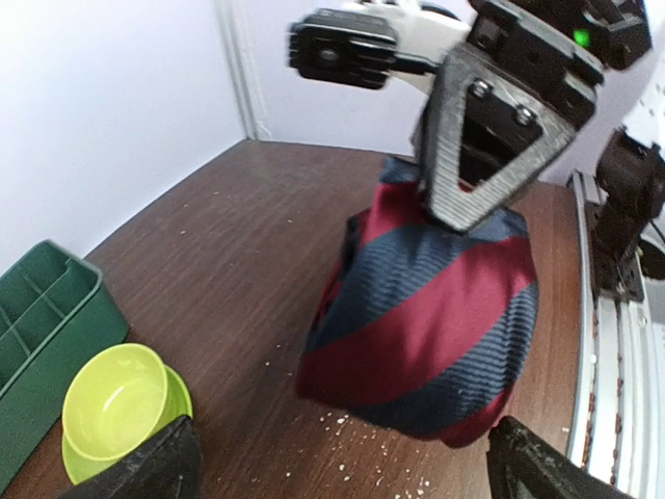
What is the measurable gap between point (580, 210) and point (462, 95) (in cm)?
43.1

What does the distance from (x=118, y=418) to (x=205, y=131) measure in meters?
0.62

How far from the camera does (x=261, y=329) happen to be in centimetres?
34.8

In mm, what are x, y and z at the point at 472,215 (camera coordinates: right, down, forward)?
(44, -15, 112)

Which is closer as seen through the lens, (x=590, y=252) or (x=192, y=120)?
(x=590, y=252)

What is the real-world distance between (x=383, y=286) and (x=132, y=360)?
0.29m

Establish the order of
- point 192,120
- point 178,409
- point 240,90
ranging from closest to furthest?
point 178,409 < point 192,120 < point 240,90

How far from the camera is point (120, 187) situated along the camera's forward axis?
1.795ft

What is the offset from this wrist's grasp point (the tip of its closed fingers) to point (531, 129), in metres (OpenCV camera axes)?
(0.078, -0.107, 0.030)

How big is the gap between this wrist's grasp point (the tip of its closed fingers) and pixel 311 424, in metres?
0.19

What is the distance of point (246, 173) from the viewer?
24.90 inches

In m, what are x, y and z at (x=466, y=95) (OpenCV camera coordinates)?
(0.052, -0.068, 0.128)

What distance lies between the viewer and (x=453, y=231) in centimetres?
11.1

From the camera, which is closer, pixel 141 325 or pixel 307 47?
pixel 307 47

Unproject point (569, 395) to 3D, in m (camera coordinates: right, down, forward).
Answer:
(0.199, 0.118, 0.245)

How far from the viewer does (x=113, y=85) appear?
18.84 inches

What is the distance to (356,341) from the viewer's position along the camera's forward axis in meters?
0.08

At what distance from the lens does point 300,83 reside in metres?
0.69

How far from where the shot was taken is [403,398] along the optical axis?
0.08 meters

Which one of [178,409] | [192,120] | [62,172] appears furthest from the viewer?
[192,120]

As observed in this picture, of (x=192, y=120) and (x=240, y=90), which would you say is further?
(x=240, y=90)

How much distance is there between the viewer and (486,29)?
120 mm

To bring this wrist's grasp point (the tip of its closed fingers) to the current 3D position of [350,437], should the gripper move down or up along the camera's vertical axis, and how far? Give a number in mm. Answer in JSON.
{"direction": "down", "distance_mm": 87}

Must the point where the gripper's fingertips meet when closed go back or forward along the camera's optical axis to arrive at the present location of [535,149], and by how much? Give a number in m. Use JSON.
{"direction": "forward", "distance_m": 0.026}

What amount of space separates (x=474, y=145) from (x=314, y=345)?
0.397ft

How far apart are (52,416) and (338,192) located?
0.49 metres

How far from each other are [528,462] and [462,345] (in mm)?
36
